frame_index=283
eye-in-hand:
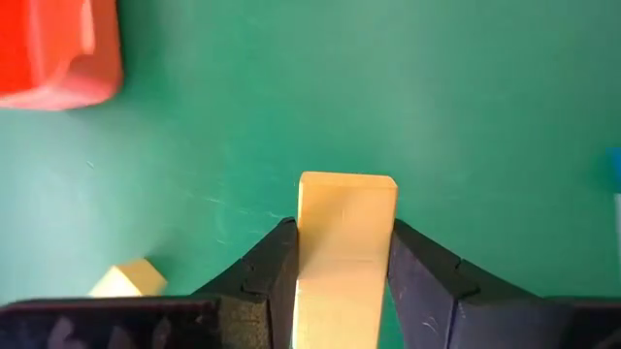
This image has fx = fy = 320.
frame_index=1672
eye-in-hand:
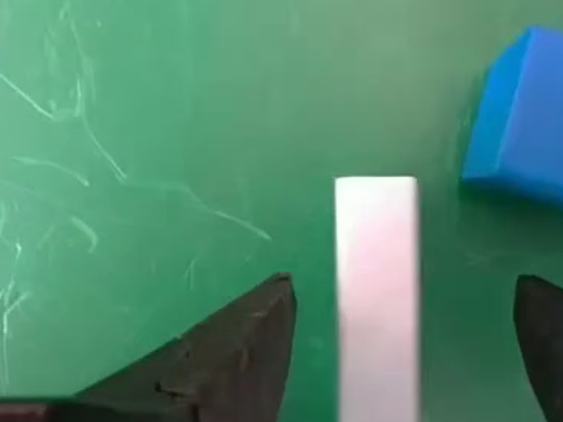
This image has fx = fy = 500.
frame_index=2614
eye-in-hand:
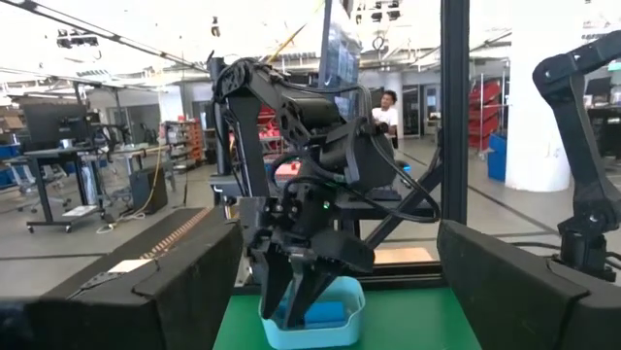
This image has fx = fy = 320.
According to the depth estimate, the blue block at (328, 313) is 0.48 metres from the camera.
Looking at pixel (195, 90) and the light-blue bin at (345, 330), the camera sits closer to the light-blue bin at (345, 330).
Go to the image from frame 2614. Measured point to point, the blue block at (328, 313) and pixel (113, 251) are 3.42 metres apart.
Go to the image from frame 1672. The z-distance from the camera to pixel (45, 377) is 0.13 metres.
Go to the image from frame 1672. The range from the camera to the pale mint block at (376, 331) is 0.09 metres.
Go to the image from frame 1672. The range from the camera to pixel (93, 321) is 0.13 metres.
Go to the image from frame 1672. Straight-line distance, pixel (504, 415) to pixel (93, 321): 0.10 metres.
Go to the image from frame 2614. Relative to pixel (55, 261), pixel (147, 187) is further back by 1.22 metres.
